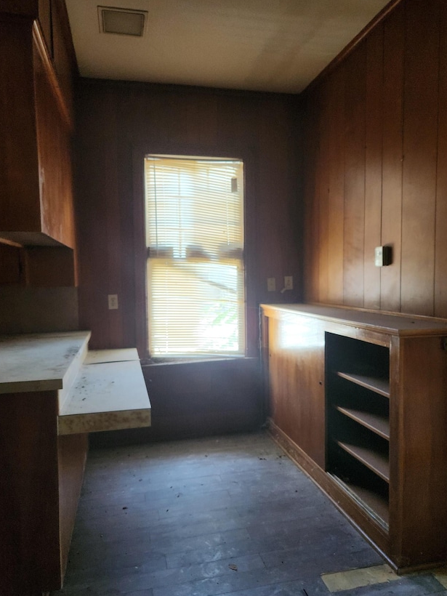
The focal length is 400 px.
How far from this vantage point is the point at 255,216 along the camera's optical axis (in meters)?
3.11

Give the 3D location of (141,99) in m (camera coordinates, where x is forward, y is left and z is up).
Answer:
(2.89, 0.60, 1.46)

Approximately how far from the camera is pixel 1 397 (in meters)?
1.44

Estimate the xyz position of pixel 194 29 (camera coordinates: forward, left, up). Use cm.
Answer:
(229, 17, 156)

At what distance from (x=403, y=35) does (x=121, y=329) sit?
248 centimetres

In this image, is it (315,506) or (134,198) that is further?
(134,198)

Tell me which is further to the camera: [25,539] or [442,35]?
[442,35]

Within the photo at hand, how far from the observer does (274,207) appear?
3.16 metres

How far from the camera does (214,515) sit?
2027mm

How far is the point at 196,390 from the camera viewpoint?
305 cm

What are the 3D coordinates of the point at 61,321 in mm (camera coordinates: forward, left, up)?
(2745, 1125, -164)

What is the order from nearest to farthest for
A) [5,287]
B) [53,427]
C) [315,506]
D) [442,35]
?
[53,427] < [442,35] < [315,506] < [5,287]

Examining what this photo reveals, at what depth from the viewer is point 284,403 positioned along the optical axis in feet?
9.14

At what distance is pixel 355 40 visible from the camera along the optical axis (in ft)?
7.84

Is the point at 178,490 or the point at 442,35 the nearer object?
the point at 442,35

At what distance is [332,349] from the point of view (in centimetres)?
220

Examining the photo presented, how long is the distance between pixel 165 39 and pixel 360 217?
1.60 metres

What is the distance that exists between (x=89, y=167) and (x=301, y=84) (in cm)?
170

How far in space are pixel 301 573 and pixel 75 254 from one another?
7.13 feet

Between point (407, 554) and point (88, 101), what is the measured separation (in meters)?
3.21

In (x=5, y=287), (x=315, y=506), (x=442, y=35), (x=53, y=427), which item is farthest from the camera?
(x=5, y=287)

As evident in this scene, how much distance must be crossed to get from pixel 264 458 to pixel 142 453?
86 centimetres

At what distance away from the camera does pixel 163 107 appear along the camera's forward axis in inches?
115
